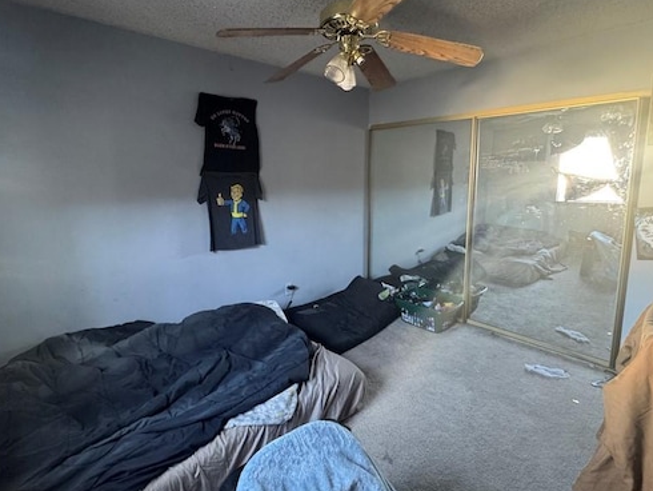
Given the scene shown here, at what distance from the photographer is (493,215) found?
2926 mm

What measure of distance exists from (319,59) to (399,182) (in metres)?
1.48

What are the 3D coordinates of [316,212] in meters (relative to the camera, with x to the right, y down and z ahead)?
(-0.10, -0.34, 3.42)

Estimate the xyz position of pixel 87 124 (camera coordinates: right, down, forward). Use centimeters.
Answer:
(-148, -75, 211)

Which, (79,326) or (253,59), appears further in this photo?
(253,59)

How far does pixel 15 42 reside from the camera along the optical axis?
1804 mm

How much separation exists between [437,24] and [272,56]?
49.9 inches

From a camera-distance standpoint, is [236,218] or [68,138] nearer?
[68,138]

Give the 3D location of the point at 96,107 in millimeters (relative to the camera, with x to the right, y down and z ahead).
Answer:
(-1437, -870, 2119)

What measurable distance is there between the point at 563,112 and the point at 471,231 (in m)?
1.12

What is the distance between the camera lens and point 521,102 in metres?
2.63

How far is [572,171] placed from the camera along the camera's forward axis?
8.09ft

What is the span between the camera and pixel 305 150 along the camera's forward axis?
10.6ft

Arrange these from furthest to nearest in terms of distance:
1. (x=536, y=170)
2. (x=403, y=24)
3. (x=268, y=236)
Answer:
(x=268, y=236), (x=536, y=170), (x=403, y=24)

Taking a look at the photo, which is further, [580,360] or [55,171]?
[580,360]

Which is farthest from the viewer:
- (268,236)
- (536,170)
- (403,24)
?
(268,236)

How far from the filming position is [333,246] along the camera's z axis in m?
3.63

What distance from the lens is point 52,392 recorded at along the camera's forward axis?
1725mm

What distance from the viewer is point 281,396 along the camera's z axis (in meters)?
1.80

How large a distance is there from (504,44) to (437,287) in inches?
84.0

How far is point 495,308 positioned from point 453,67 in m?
2.14

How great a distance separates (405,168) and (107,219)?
265 cm

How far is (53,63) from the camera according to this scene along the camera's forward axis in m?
1.93
